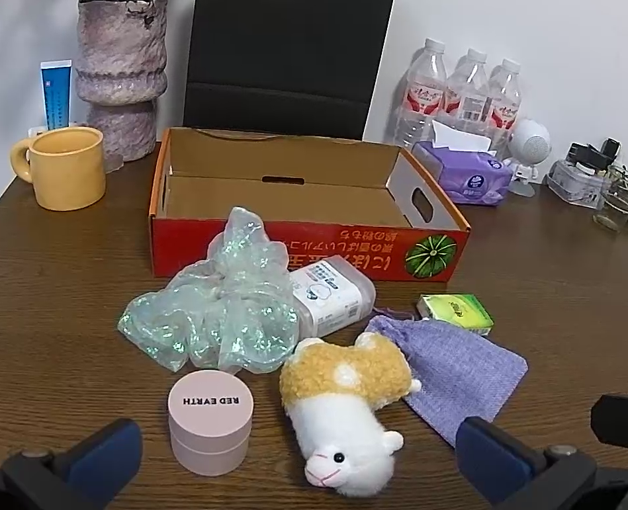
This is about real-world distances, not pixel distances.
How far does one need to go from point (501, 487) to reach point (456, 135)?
712mm

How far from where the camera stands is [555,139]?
87.3 centimetres

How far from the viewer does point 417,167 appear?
64.0 centimetres

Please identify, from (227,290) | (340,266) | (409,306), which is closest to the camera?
(227,290)

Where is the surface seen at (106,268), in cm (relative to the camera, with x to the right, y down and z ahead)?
(-21.0, 1.1, 47.1)

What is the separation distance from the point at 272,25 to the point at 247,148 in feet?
0.555

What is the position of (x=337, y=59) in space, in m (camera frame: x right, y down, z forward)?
(0.032, -0.262, 0.626)

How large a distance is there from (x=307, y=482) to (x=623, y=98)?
0.946 m

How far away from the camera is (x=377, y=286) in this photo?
52.2cm

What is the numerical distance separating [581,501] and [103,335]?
397 millimetres

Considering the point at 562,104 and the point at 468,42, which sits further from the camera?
the point at 562,104

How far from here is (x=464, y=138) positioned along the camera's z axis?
744mm

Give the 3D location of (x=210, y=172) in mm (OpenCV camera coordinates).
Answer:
(-138, -112, 654)

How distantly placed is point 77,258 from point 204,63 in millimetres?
303

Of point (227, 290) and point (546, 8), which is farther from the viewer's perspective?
point (546, 8)

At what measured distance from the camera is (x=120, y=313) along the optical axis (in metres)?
0.423

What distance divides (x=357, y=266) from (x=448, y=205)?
141 millimetres

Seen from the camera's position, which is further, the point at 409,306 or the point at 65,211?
the point at 65,211

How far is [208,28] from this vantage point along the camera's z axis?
22.81 inches

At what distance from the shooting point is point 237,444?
29.6 centimetres

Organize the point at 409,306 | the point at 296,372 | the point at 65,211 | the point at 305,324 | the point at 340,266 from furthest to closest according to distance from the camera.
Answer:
the point at 65,211, the point at 409,306, the point at 340,266, the point at 305,324, the point at 296,372

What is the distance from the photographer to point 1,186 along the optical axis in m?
0.766

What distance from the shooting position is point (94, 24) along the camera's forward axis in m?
0.544
